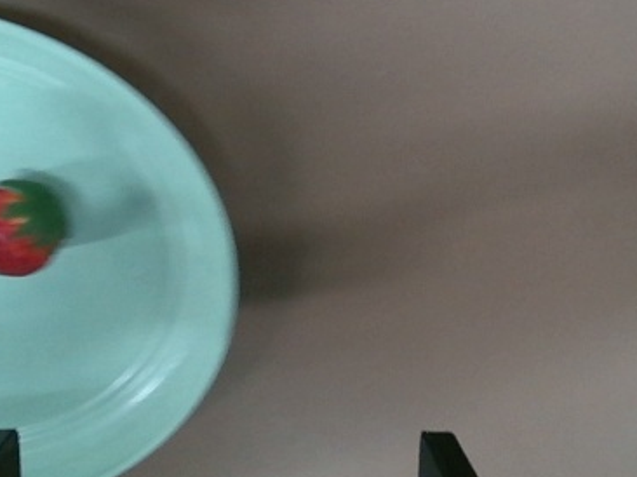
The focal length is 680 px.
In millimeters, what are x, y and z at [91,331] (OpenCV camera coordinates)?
(-88, 36, 259)

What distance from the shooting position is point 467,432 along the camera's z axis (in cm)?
33.8

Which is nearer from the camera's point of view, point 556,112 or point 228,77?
point 228,77

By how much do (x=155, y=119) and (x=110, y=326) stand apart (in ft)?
0.310

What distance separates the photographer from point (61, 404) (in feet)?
0.881

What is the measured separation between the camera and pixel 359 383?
0.308 m

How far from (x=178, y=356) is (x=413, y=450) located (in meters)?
0.137

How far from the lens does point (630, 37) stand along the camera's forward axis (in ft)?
0.855

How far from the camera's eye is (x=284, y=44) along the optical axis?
23.0 centimetres

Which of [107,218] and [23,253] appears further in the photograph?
[107,218]

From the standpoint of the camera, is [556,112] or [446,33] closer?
[446,33]

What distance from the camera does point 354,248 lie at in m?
0.275

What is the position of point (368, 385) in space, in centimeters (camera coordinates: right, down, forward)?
(2.2, 6.5, 31.0)

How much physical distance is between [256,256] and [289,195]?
1.12 inches

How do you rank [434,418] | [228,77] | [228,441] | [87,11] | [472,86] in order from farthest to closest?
[434,418]
[228,441]
[472,86]
[228,77]
[87,11]

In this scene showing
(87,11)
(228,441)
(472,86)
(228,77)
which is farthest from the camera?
(228,441)

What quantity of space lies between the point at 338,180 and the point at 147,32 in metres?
0.090

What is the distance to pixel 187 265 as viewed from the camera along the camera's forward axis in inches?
9.70

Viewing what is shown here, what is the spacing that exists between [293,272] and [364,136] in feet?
0.204

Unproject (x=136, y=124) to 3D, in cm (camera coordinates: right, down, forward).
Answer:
(-5.9, -3.7, 21.3)

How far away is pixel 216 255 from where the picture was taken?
0.236 meters

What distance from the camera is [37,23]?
8.19 inches
